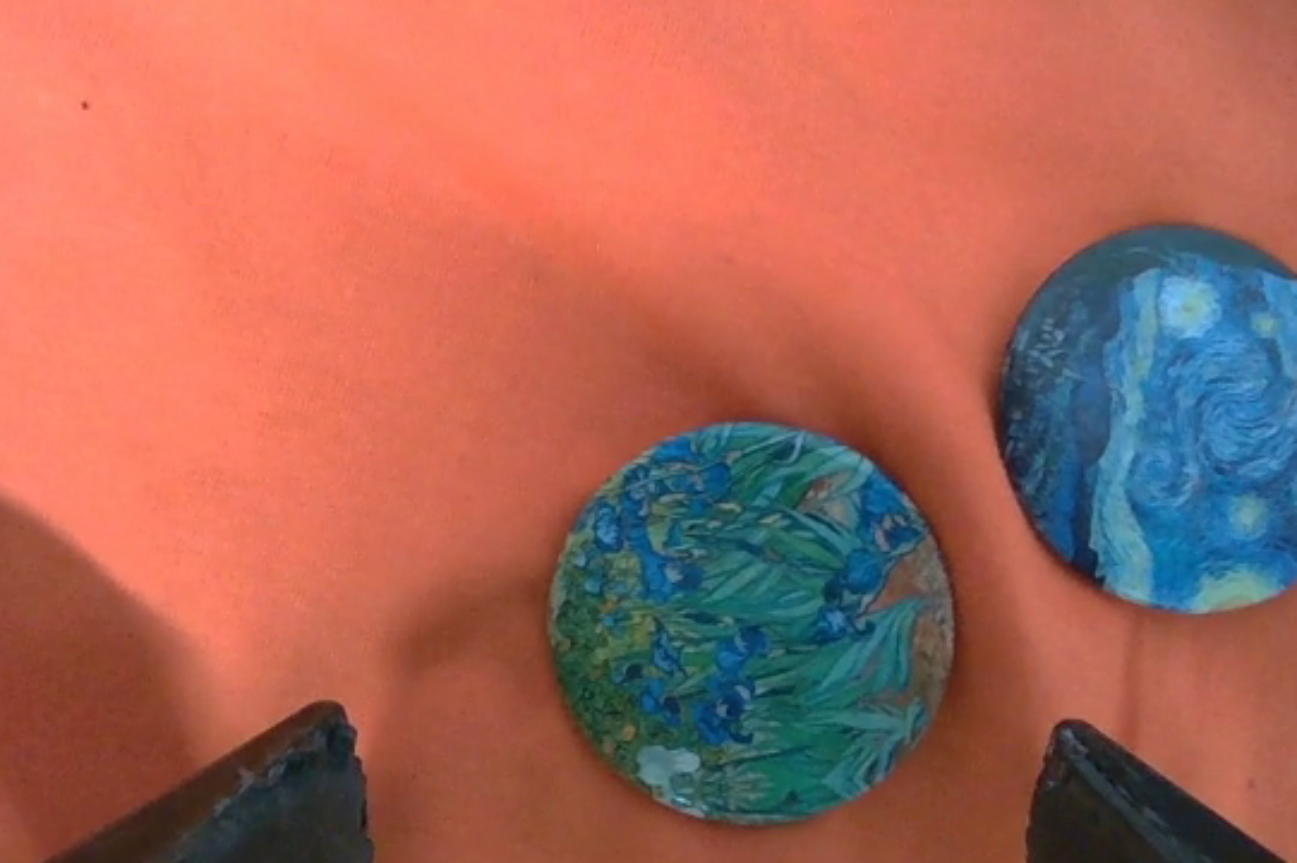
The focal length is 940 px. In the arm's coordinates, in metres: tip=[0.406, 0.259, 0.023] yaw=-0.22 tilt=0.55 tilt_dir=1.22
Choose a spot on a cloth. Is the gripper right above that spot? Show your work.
Cloth: pixel (368, 197)
Spot straight below the gripper: (701, 740)
Offset right in the picture ≈ -0.036 m
Offset up in the picture ≈ 0.060 m
Picture right, in the arm's axes = (cos(yaw), sin(yaw)) = (cos(-0.22), sin(-0.22)) = (0.976, -0.218)
Picture up, in the arm's axes = (-sin(yaw), cos(yaw)) = (0.218, 0.976)
Move = offset right × picture right + offset up × picture up = -0.036 × (0.976, -0.218) + 0.060 × (0.218, 0.976) = (-0.022, 0.066) m
Target = tip + move = (0.406, 0.259) + (-0.022, 0.066) = (0.384, 0.325) m
Distance to move = √((-0.022)² + 0.066²) = 0.070 m
Lined up (within 0.02 m)? 0.070 ≥ 0.02, so no
